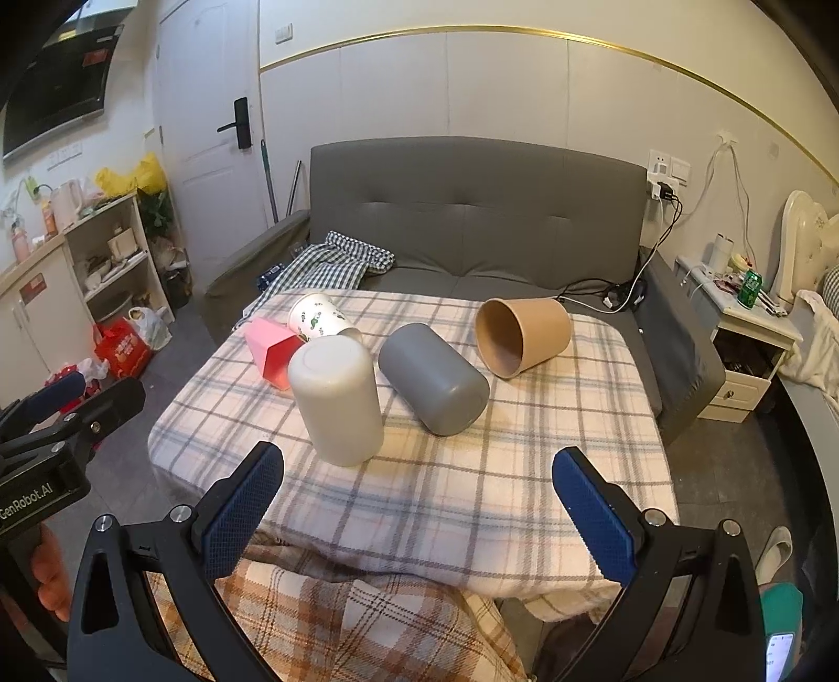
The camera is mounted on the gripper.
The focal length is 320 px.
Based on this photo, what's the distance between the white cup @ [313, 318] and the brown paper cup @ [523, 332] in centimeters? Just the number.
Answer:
23.6
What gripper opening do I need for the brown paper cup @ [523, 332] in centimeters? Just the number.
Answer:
7.7
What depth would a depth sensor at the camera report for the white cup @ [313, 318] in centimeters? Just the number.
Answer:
36.7
